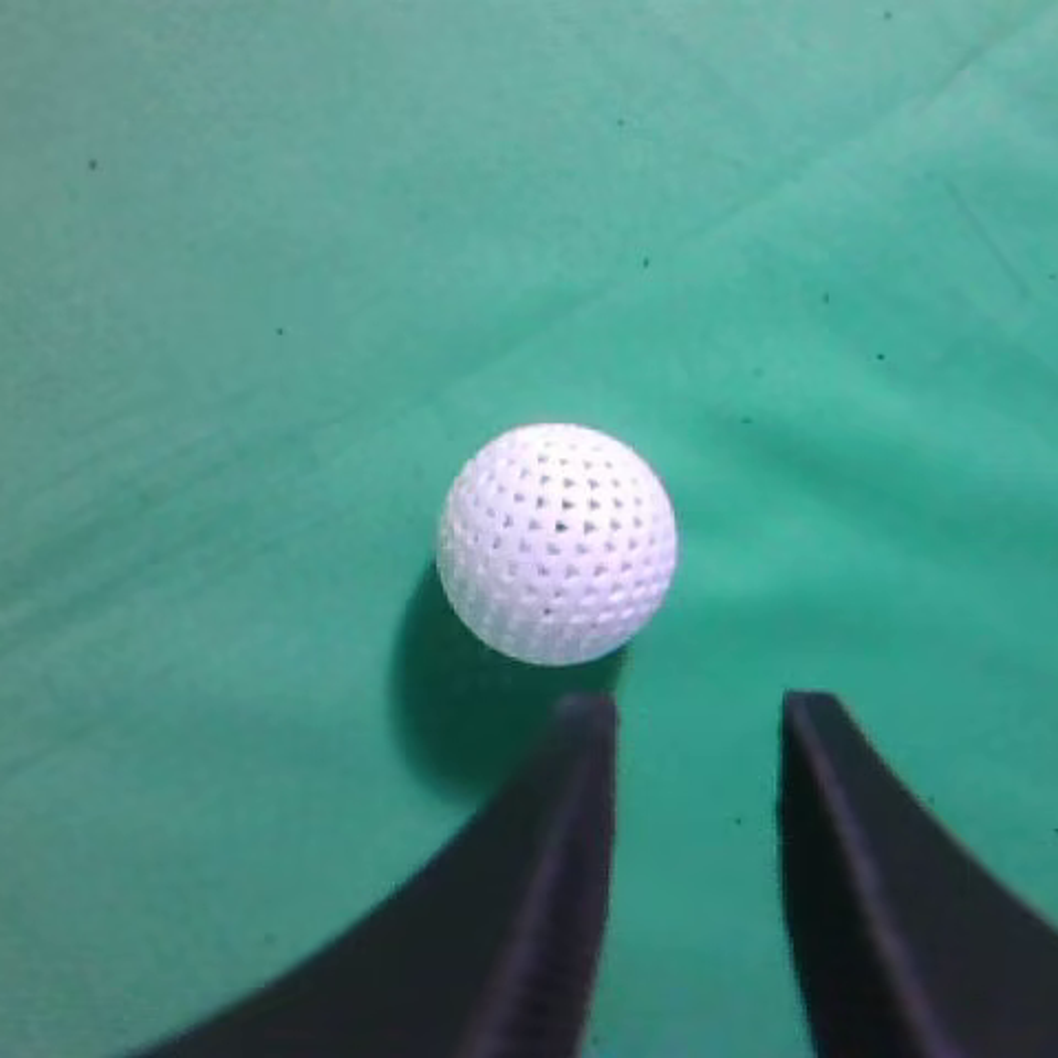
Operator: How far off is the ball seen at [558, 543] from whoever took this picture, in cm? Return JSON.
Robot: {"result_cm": 16.6}
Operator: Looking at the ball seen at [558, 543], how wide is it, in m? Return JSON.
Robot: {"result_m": 0.039}
